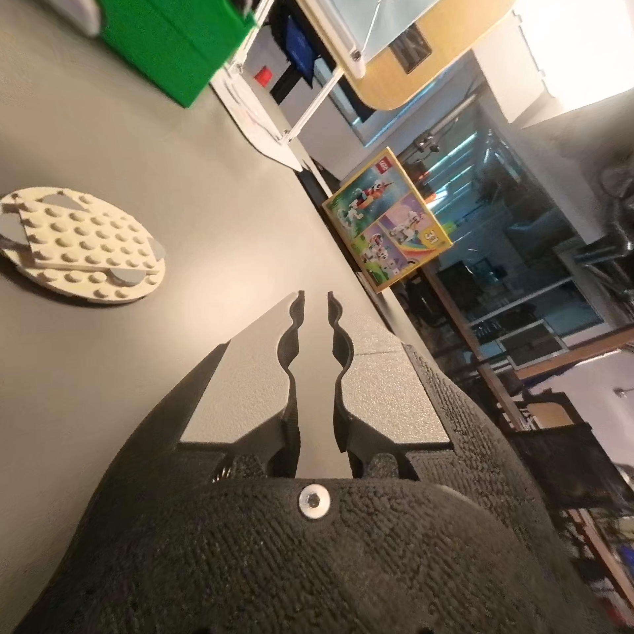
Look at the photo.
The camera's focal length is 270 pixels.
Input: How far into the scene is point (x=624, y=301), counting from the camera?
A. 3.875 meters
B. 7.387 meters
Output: A
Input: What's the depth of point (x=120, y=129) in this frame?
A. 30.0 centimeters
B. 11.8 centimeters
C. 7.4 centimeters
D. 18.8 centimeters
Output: D
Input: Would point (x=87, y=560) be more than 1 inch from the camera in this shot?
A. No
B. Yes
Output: B
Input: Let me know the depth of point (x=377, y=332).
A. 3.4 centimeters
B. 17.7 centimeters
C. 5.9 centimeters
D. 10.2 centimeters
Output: D
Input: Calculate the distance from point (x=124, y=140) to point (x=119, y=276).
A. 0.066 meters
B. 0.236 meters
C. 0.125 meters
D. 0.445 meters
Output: C
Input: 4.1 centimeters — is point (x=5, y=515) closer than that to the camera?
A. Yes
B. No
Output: B
